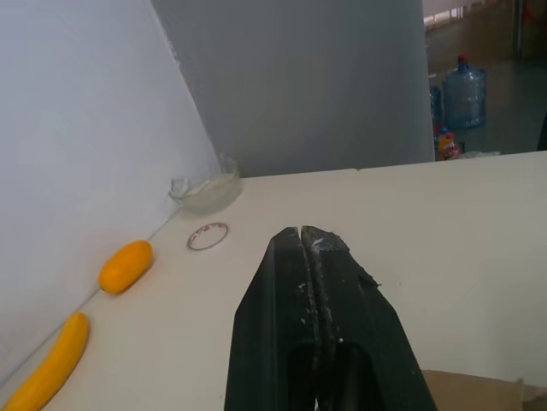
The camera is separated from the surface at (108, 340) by 50.3 cm.
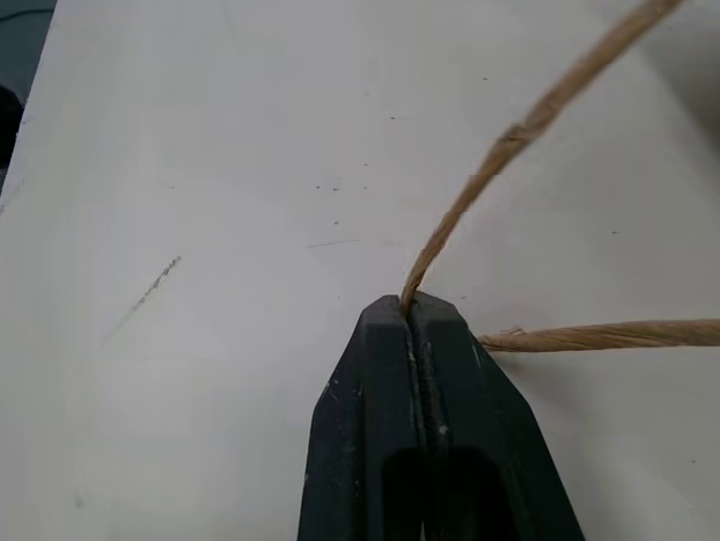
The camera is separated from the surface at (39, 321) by 11.3 cm.
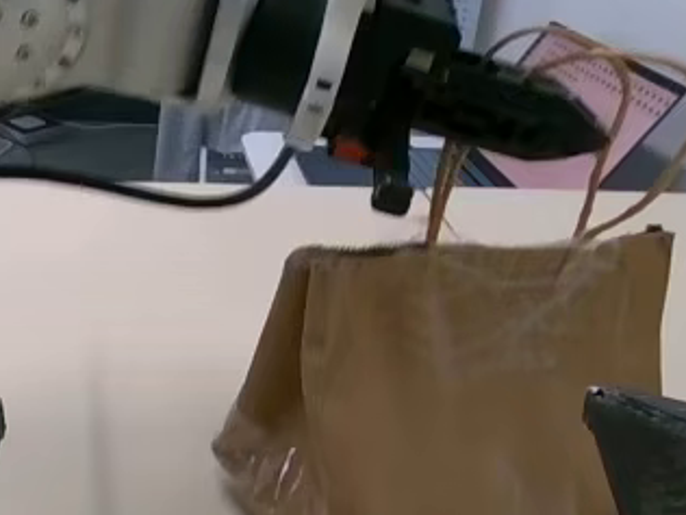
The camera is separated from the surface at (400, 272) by 35.0 cm.
